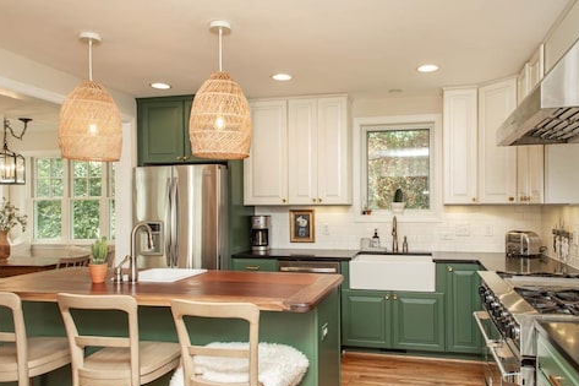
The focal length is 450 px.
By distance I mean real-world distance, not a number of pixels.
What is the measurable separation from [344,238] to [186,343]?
2.83m

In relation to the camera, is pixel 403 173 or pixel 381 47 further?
pixel 403 173

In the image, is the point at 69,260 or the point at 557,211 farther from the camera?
the point at 69,260

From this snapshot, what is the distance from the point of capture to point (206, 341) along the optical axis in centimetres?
234

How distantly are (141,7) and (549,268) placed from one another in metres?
2.99

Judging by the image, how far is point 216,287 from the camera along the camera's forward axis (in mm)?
2358

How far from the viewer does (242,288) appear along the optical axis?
230 centimetres

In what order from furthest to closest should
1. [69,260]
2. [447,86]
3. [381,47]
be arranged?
[69,260]
[447,86]
[381,47]

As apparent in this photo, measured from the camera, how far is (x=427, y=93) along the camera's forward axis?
4.21 meters

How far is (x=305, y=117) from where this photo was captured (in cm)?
429

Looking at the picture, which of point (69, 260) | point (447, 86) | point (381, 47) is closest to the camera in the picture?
point (381, 47)

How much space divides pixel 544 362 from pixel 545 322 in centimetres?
15

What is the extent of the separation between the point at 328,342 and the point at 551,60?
6.98 feet

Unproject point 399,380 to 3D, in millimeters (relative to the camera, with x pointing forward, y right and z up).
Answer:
(3290, 838, -1426)

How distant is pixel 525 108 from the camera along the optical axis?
1.98 metres

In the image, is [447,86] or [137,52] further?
[447,86]

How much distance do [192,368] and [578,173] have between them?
98.9 inches

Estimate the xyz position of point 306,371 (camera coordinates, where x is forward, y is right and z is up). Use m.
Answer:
(2.18, 0.09, -0.89)

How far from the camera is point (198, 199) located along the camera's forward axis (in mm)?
4037

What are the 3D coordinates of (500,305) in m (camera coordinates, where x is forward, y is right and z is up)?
(2.11, 1.04, -0.56)

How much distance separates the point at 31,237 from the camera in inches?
283

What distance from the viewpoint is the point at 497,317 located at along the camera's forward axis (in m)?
2.17

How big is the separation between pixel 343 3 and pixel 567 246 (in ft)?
7.56
